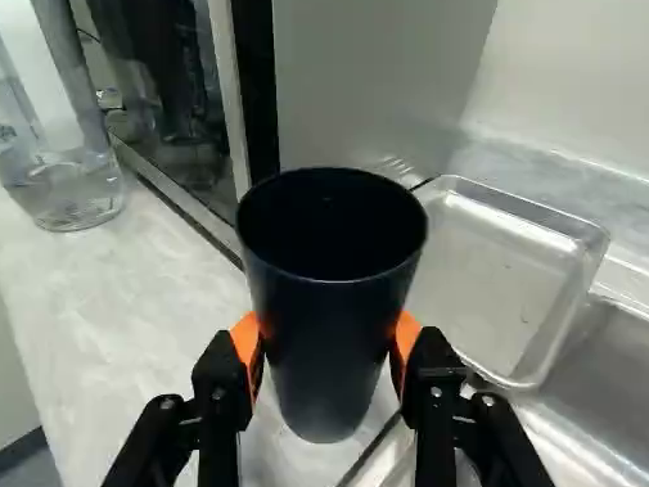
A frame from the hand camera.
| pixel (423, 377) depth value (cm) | 12.0 |
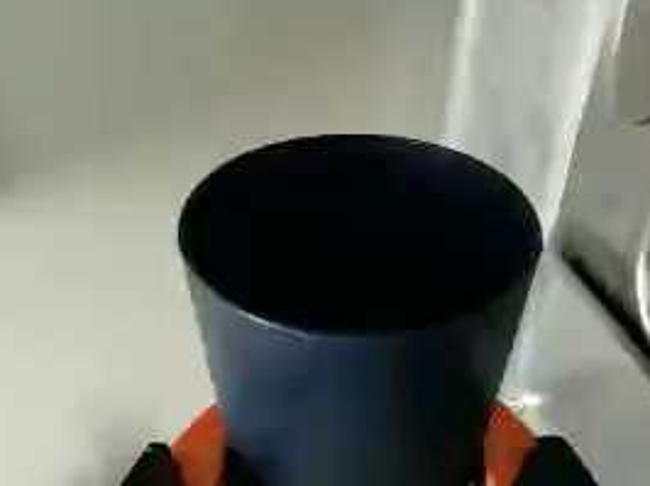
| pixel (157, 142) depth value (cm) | 45.9 |
